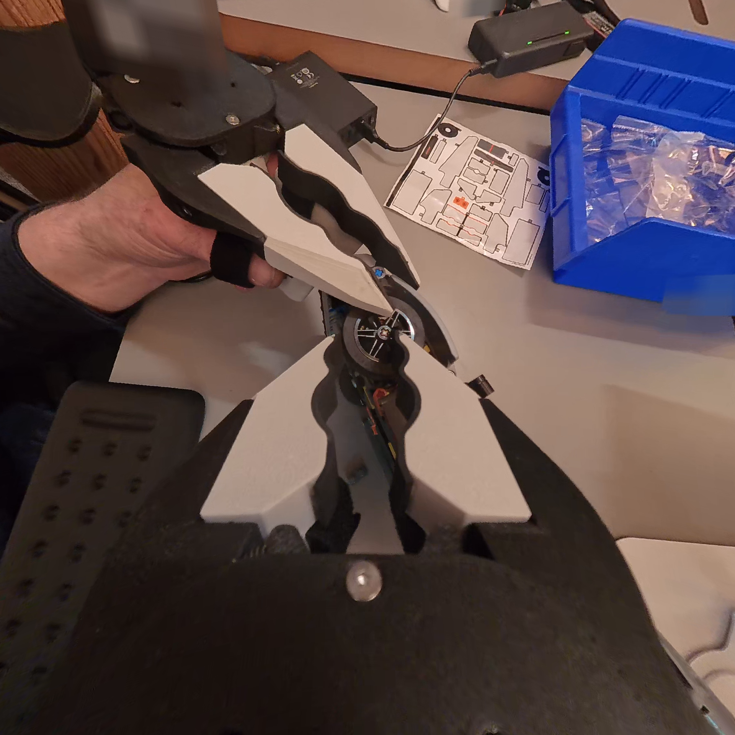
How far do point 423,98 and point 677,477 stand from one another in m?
0.469

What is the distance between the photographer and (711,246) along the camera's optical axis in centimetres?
22.3

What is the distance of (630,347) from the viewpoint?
300mm

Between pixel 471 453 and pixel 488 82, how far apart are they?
1.487 feet

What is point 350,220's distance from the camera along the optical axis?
0.157 m

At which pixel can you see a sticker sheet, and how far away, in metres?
[473,195], 0.331 metres

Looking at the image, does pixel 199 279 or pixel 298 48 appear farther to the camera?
pixel 298 48

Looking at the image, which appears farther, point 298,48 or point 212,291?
point 298,48

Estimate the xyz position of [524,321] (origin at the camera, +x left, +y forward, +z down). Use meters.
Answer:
(-0.151, 0.297, -0.044)

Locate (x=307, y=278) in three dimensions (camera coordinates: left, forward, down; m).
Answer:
(0.028, 0.144, -0.041)

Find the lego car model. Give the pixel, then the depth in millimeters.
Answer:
[381,350], 147 millimeters

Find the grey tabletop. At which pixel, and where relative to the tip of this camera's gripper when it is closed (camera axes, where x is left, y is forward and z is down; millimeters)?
[537,358], offset (-158, 136, 6)

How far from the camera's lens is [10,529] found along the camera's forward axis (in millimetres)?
248

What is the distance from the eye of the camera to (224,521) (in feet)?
0.203

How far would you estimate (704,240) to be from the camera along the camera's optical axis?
219mm

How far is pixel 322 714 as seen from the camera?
0.122 feet

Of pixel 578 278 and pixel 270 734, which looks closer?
pixel 270 734

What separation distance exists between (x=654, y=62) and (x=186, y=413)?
0.516 metres

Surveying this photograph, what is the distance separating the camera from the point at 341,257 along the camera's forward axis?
13.9 centimetres

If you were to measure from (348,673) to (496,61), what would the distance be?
468 mm
